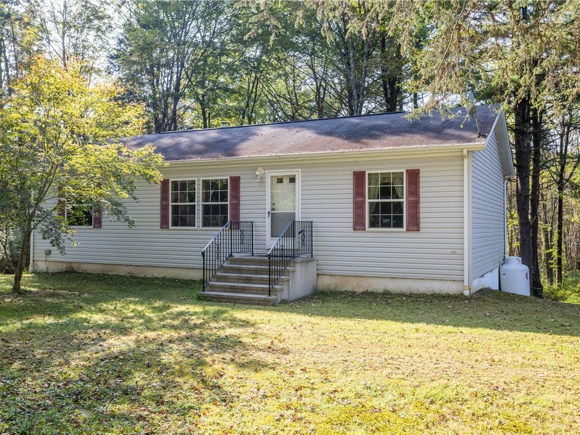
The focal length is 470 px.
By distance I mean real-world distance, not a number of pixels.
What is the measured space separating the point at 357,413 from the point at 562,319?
5853mm

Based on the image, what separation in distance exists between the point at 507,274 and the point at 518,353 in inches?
326

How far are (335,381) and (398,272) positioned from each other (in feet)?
19.9

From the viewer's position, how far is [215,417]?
12.0 ft

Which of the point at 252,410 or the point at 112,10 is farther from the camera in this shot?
the point at 112,10

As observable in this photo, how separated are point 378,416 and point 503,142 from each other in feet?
37.4

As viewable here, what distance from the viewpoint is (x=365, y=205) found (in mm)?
10368

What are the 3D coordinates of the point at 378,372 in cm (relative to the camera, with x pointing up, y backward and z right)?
(-157, -471, 89)

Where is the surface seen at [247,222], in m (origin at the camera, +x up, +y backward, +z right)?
(-0.11, -11.38, -1.03)

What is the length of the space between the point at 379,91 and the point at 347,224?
14497mm

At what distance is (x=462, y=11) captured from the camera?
6.83m

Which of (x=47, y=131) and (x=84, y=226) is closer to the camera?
(x=47, y=131)

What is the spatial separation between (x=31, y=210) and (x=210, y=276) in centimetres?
416

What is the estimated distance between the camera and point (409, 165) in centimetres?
1002

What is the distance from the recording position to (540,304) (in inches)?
384

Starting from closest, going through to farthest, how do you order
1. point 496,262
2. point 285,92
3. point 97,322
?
point 97,322 → point 496,262 → point 285,92

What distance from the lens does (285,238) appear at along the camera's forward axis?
35.3 feet

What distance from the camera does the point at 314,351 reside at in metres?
5.53

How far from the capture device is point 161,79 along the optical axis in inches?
918

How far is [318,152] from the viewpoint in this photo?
1051 centimetres

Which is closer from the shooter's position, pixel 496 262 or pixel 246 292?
pixel 246 292

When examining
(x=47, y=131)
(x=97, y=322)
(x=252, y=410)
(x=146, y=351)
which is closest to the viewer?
(x=252, y=410)

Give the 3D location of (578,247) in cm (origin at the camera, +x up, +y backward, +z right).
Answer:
(-172, -2718, 1672)
